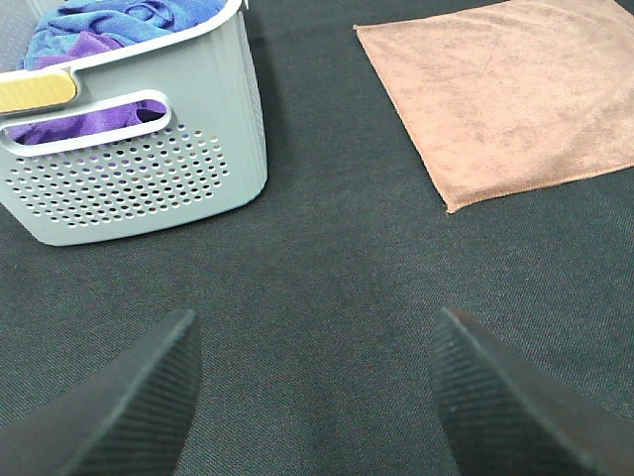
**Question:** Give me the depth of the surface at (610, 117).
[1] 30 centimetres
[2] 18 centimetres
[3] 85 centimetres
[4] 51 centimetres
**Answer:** [4]

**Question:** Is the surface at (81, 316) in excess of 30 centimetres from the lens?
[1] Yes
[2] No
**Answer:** [1]

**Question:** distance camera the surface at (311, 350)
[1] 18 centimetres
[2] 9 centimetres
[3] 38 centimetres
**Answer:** [3]

